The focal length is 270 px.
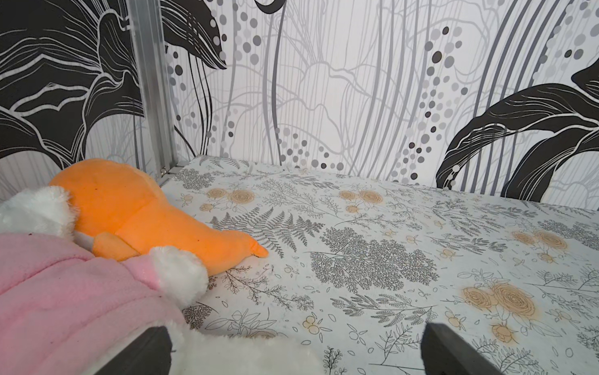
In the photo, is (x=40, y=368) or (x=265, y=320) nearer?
(x=40, y=368)

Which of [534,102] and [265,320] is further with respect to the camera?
[534,102]

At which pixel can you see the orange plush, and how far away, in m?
(150, 223), 0.253 m

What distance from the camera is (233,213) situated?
1.267 ft

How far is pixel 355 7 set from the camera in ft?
1.362

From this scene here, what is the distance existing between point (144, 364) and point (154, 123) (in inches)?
20.24

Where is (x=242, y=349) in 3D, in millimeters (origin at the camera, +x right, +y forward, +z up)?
(-37, 177, -97)

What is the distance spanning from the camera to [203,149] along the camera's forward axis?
0.538 metres

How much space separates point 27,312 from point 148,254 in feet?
0.302

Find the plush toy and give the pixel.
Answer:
(5, 294)

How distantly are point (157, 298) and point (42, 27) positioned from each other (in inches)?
12.80

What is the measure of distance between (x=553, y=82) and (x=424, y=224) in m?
0.288

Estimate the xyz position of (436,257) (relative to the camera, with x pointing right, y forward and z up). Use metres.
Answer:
(0.177, 0.360, -0.084)

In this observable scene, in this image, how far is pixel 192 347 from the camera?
0.173 metres

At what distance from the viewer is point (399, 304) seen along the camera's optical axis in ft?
0.958

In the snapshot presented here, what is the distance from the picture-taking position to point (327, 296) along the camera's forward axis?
288 mm

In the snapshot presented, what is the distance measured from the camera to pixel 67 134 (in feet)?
1.111

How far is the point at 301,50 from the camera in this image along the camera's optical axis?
0.447 metres

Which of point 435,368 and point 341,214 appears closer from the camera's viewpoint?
point 435,368
